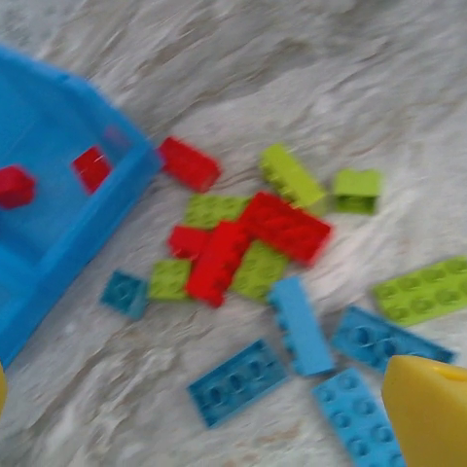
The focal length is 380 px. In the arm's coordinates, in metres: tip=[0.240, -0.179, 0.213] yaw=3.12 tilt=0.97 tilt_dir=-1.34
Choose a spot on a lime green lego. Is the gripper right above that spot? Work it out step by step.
Lime green lego: pixel (449, 286)
Spot straight below the gripper: (294, 411)
Error right in the picture ≈ 0.108 m
Error up in the picture ≈ 0.072 m
Picture right, in the arm's axes = (cos(yaw), sin(yaw)) = (cos(3.12), sin(3.12)) = (-1.000, 0.022)
Picture up, in the arm's axes = (-sin(yaw), cos(yaw)) = (-0.022, -1.000)
Move = error right · picture right + error up · picture up = 0.108 · (-1.000, 0.022) + 0.072 · (-0.022, -1.000) = (-0.110, -0.070) m
New position = tip + move = (0.240, -0.179) + (-0.110, -0.070) = (0.130, -0.249) m
Distance to move = √((-0.110)² + (-0.070)²) = 0.130 m
Lined up (within 0.02 m)? 0.130 ≥ 0.02, so no
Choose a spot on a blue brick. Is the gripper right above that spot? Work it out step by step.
Blue brick: pixel (254, 372)
Spot straight below the gripper: (294, 411)
Error right in the picture ≈ -0.022 m
Error up in the picture ≈ 0.024 m
Picture right, in the arm's axes = (cos(yaw), sin(yaw)) = (cos(3.12), sin(3.12)) = (-1.000, 0.022)
Picture up, in the arm's axes = (-sin(yaw), cos(yaw)) = (-0.022, -1.000)
Move = error right · picture right + error up · picture up = -0.022 · (-1.000, 0.022) + 0.024 · (-0.022, -1.000) = (0.021, -0.024) m
New position = tip + move = (0.240, -0.179) + (0.021, -0.024) = (0.261, -0.203) m
Distance to move = √(0.021² + (-0.024)²) = 0.032 m
Lined up (within 0.02 m)? 0.032 ≥ 0.02, so no
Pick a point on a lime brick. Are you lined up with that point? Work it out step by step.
Lime brick: pixel (263, 265)
Spot straight below the gripper: (294, 411)
Error right in the picture ≈ -0.010 m
Error up in the picture ≈ 0.103 m
Picture right, in the arm's axes = (cos(yaw), sin(yaw)) = (cos(3.12), sin(3.12)) = (-1.000, 0.022)
Picture up, in the arm's axes = (-sin(yaw), cos(yaw)) = (-0.022, -1.000)
Move = error right · picture right + error up · picture up = -0.010 · (-1.000, 0.022) + 0.103 · (-0.022, -1.000) = (0.008, -0.103) m
New position = tip + move = (0.240, -0.179) + (0.008, -0.103) = (0.248, -0.282) m
Distance to move = √(0.008² + (-0.103)²) = 0.103 m
Lined up (within 0.02 m)? 0.103 ≥ 0.02, so no
